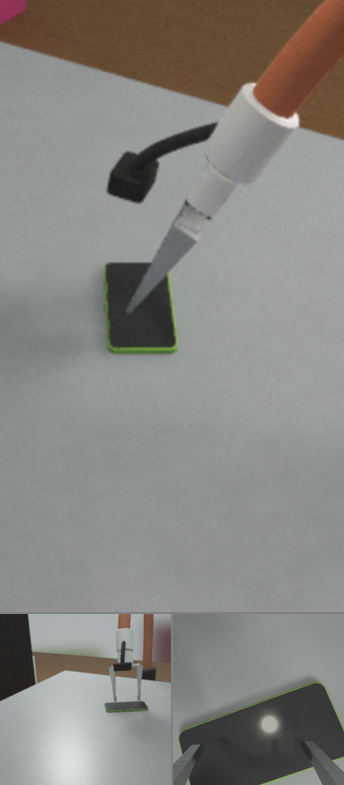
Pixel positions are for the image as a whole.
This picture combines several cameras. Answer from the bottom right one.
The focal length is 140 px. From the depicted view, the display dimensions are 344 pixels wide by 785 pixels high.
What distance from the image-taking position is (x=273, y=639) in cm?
14.6

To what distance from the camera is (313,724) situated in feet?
0.398

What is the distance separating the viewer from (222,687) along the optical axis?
0.142m

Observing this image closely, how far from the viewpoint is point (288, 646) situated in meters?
0.143

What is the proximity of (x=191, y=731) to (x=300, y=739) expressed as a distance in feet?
0.324

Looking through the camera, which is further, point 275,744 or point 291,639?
point 291,639

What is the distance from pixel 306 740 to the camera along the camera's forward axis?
120 millimetres

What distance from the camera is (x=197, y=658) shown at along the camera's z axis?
5.89 inches

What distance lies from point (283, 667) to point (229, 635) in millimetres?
66

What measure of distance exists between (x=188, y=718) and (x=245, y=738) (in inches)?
2.45

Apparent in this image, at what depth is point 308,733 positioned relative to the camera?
121mm

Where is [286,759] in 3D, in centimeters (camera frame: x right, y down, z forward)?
(2.4, 5.1, 11.9)

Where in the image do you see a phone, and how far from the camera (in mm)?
[263, 742], 123 mm

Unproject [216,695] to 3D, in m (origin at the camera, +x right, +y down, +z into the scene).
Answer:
(-0.042, -0.004, 0.142)

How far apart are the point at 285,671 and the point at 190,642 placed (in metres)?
0.106

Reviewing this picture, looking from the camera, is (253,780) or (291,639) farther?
(291,639)

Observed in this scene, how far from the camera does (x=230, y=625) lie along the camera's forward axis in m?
0.152
